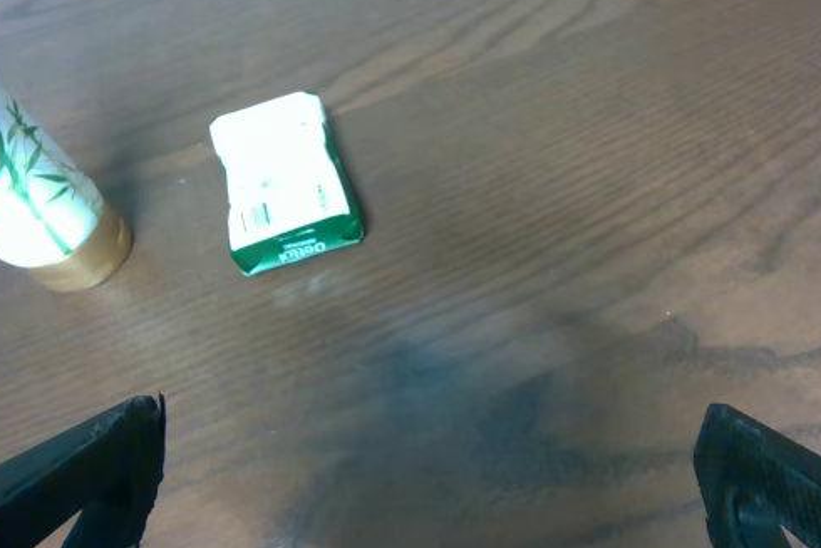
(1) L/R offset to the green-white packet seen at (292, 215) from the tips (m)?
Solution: That's 0.059 m to the left.
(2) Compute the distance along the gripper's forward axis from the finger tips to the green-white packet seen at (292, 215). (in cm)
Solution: 14.7 cm.
